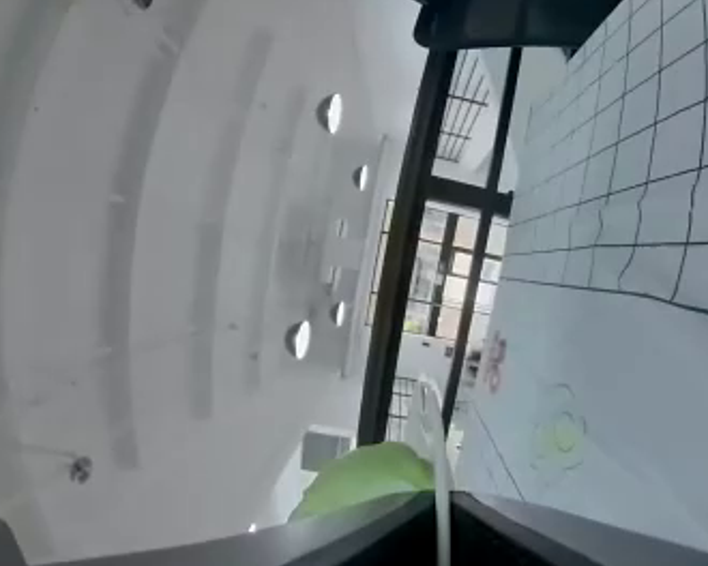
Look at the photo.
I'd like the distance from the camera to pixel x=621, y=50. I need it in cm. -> Around 29.7 cm.
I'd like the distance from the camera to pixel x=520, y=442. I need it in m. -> That's 0.401 m.
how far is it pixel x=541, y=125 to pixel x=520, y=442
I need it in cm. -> ~60.8 cm
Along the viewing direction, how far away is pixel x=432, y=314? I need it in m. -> Approximately 6.044 m.
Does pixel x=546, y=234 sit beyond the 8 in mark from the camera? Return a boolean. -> True
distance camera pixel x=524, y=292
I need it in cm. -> I'd estimate 50.9 cm.
